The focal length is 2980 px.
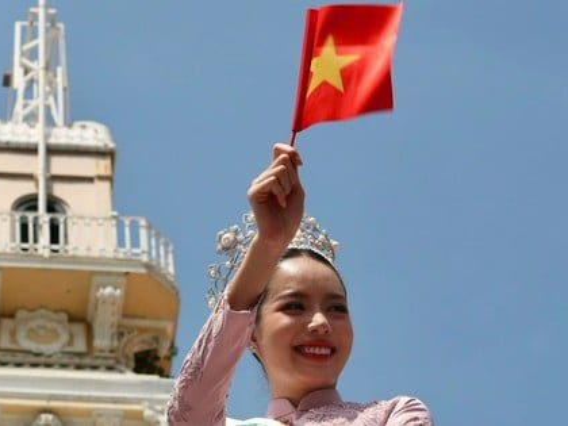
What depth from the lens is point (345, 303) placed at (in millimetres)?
7905

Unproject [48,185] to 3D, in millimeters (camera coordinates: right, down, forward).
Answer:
(-2887, -331, 36491)

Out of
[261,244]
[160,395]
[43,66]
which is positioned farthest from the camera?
[43,66]

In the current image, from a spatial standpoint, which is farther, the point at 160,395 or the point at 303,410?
the point at 160,395

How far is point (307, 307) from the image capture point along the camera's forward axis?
25.8 ft

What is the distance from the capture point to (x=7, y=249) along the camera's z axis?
34587 millimetres

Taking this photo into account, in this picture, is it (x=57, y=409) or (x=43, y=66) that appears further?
(x=43, y=66)

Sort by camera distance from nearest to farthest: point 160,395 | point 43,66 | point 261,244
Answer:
point 261,244, point 160,395, point 43,66

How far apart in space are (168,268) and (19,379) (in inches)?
135

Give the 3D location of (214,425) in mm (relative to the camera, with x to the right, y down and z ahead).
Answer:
(-176, 535, 7517)

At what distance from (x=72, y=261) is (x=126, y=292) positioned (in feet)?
2.57

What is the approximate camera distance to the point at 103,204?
120 ft

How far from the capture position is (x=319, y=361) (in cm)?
780

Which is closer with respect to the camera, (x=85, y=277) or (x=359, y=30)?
(x=359, y=30)

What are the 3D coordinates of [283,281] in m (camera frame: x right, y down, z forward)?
(0.00, 0.18, 7.91)

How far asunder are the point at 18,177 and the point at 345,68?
29.2 m

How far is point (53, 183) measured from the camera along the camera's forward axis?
1443 inches

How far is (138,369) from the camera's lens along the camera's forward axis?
34.5 metres

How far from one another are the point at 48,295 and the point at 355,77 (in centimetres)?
2690

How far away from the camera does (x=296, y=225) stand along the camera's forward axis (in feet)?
24.5

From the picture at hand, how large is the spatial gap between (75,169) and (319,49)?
2908 centimetres

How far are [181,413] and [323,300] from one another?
0.57 metres

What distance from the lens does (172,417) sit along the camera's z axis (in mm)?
7553
